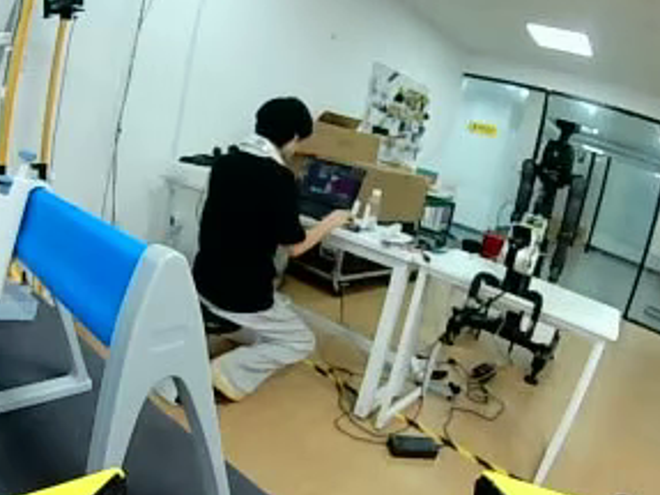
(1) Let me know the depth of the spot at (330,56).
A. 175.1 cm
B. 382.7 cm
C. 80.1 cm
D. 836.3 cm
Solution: B. 382.7 cm
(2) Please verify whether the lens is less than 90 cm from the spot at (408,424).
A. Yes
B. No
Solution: B. No
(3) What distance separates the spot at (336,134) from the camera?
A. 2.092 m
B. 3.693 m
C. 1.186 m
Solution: B. 3.693 m
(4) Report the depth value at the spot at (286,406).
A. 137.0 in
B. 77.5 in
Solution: B. 77.5 in
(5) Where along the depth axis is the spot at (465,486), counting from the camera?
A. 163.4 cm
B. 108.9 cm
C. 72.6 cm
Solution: A. 163.4 cm
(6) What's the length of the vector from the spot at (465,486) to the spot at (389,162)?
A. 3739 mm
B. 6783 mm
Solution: A. 3739 mm
